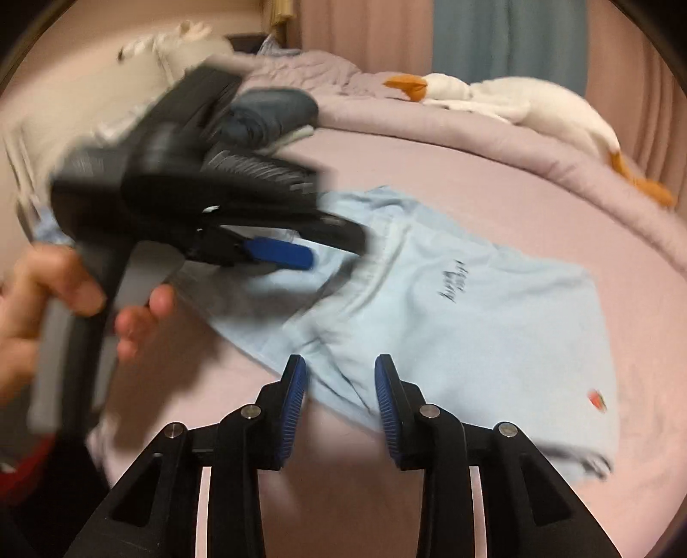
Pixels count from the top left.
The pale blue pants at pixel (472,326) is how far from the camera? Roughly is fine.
16 cm.
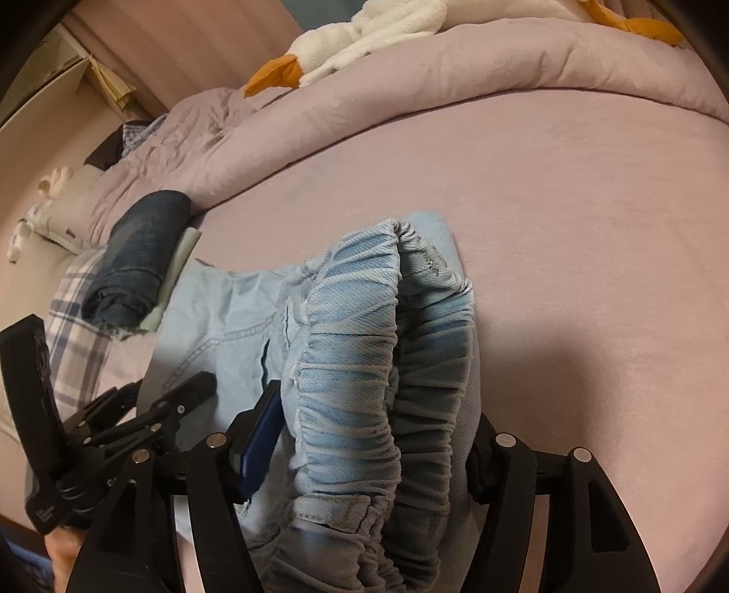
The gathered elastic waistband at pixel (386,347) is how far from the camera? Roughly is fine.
7 cm.
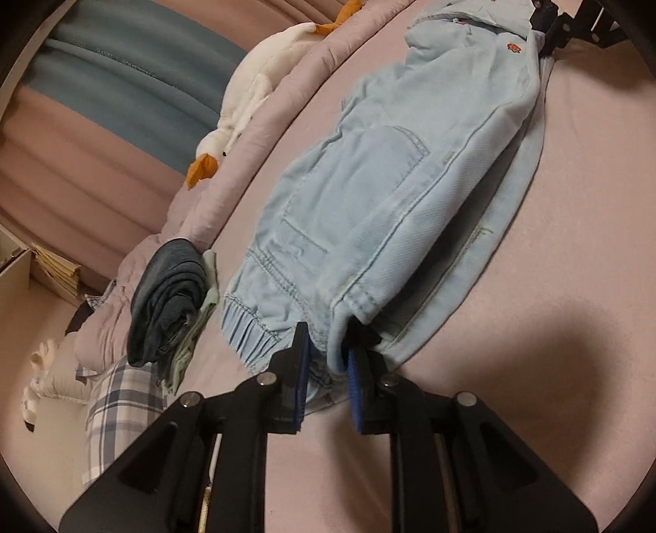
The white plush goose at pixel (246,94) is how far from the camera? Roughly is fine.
56 cm.
